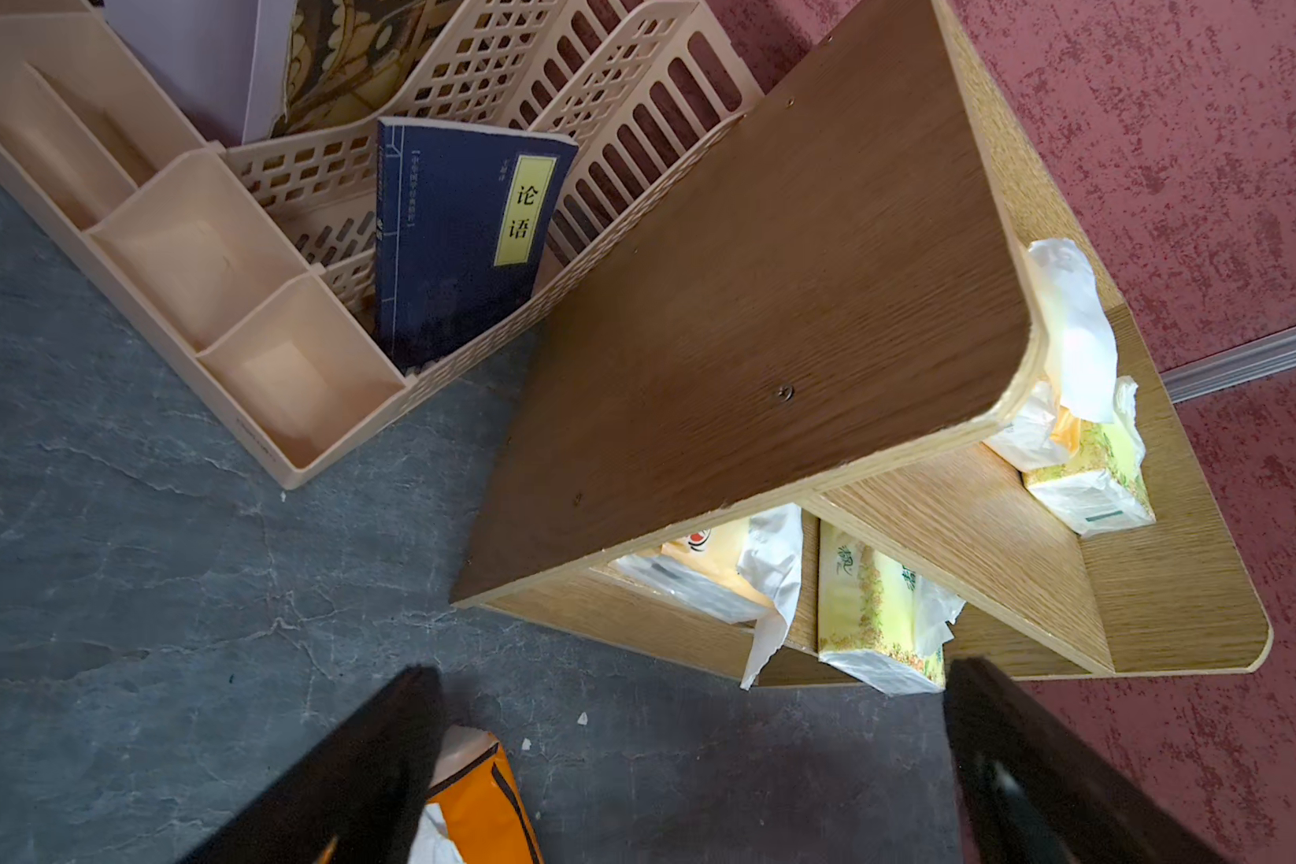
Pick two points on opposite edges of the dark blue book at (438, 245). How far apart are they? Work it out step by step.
Real span ≈ 12.5 cm
Edge pixels: (379, 241), (541, 252)
Apparent span = √((541 - 379)² + (252 - 241)²) = 162 px
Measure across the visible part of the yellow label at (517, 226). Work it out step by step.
Real span ≈ 8.7 cm
Edge pixels: (507, 265), (538, 156)
Apparent span = √((538 - 507)² + (265 - 156)²) = 113 px
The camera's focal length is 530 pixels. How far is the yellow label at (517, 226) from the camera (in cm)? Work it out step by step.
Distance from the camera = focal length · real span / apparent span = 530 · 8.7 / 113 = 40.8 cm
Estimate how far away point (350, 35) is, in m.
0.326
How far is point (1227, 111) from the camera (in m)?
0.497
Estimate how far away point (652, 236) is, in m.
0.388
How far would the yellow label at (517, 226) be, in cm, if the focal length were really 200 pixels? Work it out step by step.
Distance from the camera = focal length · real span / apparent span = 200 · 8.7 / 113 = 15.4 cm
